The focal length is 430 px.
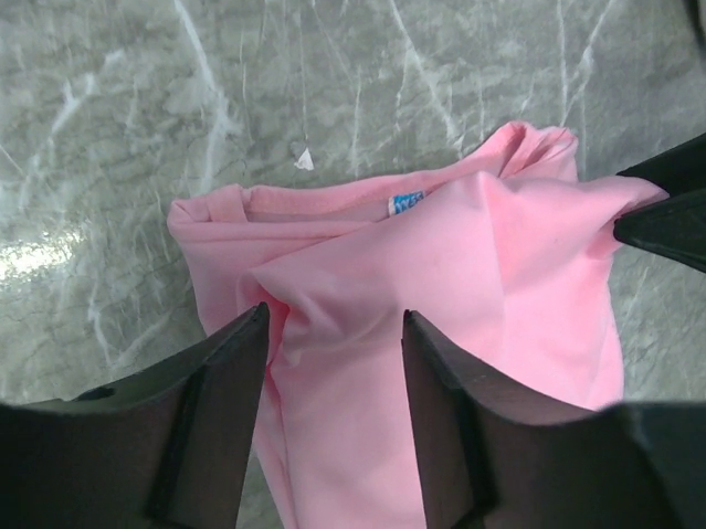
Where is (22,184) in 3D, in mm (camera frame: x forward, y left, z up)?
(156, 121, 29)

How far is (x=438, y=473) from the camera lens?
0.084 meters

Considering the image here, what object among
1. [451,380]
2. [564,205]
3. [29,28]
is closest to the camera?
[451,380]

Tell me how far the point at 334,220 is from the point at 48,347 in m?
0.128

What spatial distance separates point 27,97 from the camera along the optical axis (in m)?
0.156

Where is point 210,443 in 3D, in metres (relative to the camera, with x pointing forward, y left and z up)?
(0.088, 0.029, -0.037)

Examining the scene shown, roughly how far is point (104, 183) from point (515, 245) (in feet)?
0.599

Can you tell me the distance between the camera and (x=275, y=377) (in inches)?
6.66

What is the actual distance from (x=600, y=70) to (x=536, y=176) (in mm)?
126

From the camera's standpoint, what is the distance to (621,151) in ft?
1.068

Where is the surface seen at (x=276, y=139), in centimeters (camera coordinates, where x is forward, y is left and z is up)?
(20.0, 3.5, 5.8)

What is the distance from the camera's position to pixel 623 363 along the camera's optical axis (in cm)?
33.2

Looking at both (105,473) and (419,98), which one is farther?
(419,98)

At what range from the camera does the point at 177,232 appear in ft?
0.556

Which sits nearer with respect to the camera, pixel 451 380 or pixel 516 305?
pixel 451 380

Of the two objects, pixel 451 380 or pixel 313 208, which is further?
pixel 313 208

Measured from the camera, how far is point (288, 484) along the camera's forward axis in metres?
0.180

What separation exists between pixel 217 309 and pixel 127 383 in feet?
0.306

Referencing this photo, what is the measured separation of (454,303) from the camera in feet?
0.628

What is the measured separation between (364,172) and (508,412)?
0.571 ft

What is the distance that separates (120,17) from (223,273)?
110 mm

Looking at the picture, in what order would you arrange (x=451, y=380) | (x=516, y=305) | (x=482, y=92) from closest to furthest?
(x=451, y=380) → (x=516, y=305) → (x=482, y=92)

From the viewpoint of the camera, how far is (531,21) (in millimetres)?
278
